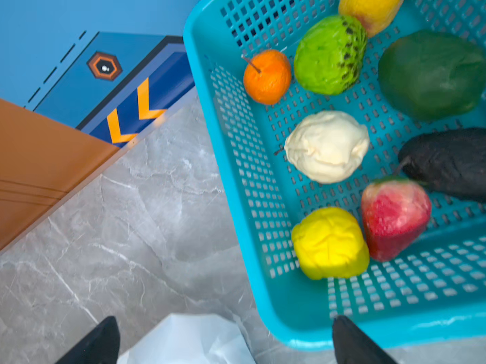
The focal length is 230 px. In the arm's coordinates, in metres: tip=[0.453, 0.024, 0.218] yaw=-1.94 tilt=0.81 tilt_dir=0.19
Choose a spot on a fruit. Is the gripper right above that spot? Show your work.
Fruit: at (327, 146)
Where the gripper would land: (297, 279)
Gap right in the image ≈ 0.037 m
Gap up in the image ≈ 0.117 m
Image right, in the arm's axes = (cos(yaw), sin(yaw)) = (cos(-1.94), sin(-1.94)) = (-0.361, -0.933)
Image up, in the arm's axes = (-sin(yaw), cos(yaw)) = (0.933, -0.361)
Move = gap right * image right + gap up * image up = 0.037 * (-0.361, -0.933) + 0.117 * (0.933, -0.361) = (0.096, -0.077) m
Target = tip + move = (0.453, 0.024) + (0.096, -0.077) = (0.549, -0.053) m
Length of the move = sqrt(0.096^2 + (-0.077)^2) = 0.123 m
Lined up (within 0.02 m)? 0.123 >= 0.02, so no
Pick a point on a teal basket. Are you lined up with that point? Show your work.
Teal basket: at (295, 328)
Where the gripper would land: (297, 279)
Gap right in the image ≈ 0.007 m
Gap up in the image ≈ -0.026 m
Image right, in the arm's axes = (cos(yaw), sin(yaw)) = (cos(-1.94), sin(-1.94)) = (-0.361, -0.933)
Image up, in the arm's axes = (-sin(yaw), cos(yaw)) = (0.933, -0.361)
Move = gap right * image right + gap up * image up = 0.007 * (-0.361, -0.933) + (-0.026) * (0.933, -0.361) = (-0.027, 0.003) m
Target = tip + move = (0.453, 0.024) + (-0.027, 0.003) = (0.426, 0.027) m
Length of the move = sqrt((-0.027)^2 + 0.003^2) = 0.027 m
Lined up (within 0.02 m)? 0.027 >= 0.02, so no
